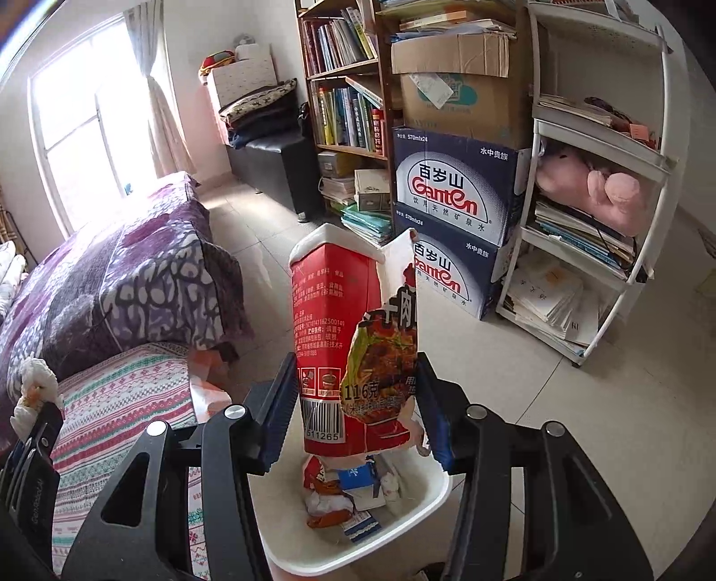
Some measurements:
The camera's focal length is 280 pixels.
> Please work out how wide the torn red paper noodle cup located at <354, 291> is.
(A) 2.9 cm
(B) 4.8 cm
B
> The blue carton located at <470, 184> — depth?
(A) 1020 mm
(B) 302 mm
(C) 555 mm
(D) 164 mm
C
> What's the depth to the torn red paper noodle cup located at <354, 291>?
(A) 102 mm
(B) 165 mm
A
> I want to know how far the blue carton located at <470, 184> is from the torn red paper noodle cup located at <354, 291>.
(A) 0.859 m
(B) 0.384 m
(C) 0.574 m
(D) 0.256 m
C
